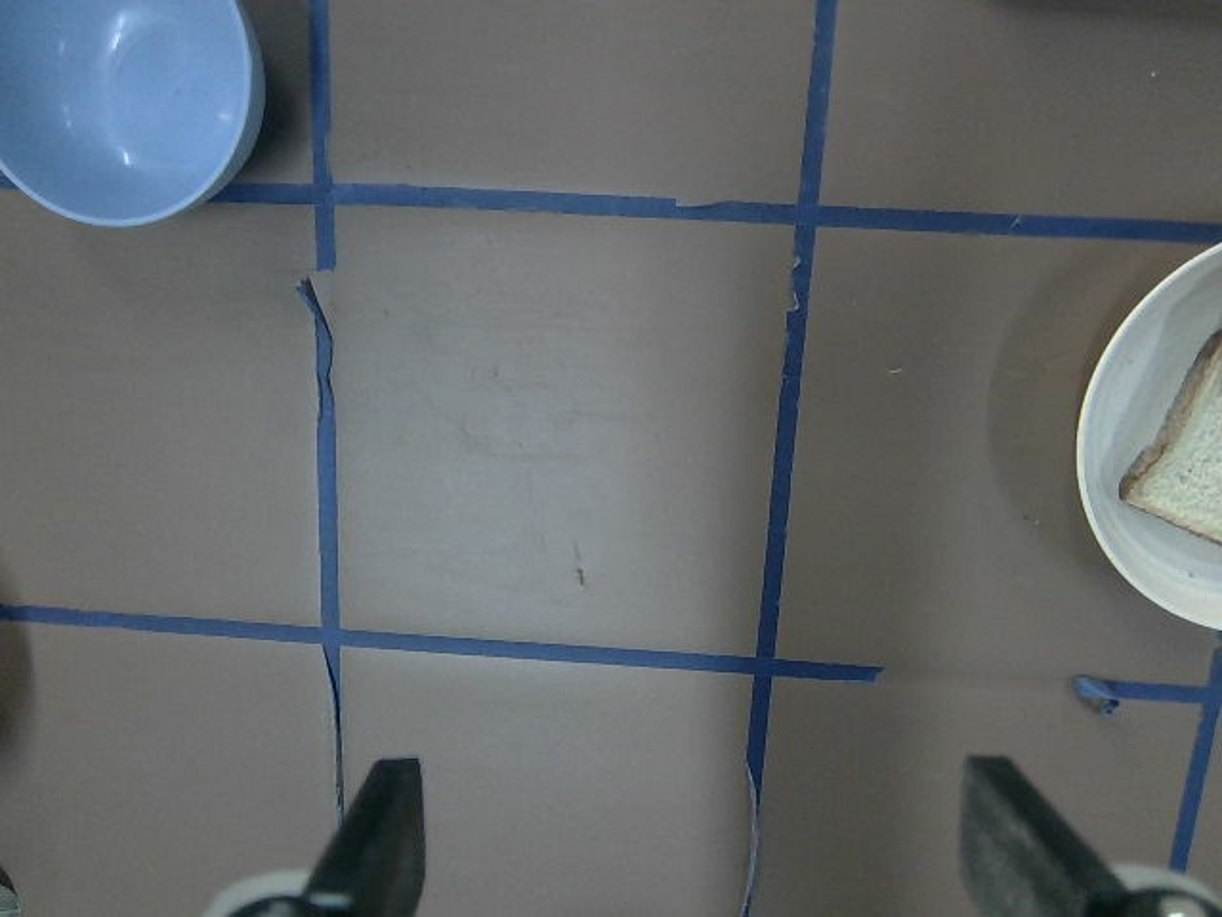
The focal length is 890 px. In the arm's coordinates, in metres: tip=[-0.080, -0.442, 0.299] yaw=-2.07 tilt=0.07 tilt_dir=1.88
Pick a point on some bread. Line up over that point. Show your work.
Bread: pixel (1173, 482)
Going straight down, the gripper lands at: (672, 474)
Offset right in the image ≈ 0.244 m
Offset up in the image ≈ -0.004 m
Image right, in the arm's axes = (cos(yaw), sin(yaw)) = (cos(-2.07), sin(-2.07)) = (-0.479, -0.878)
Image up, in the arm's axes = (-sin(yaw), cos(yaw)) = (0.878, -0.479)
Move = offset right × image right + offset up × image up = 0.244 × (-0.479, -0.878) + (-0.004) × (0.878, -0.479) = (-0.120, -0.212) m
Goal = tip + move = (-0.080, -0.442) + (-0.120, -0.212) = (-0.200, -0.654) m
Length of the move = √((-0.120)² + (-0.212)²) = 0.244 m
Lined up before the move (within 0.02 m)? 0.244 ≥ 0.02, so no
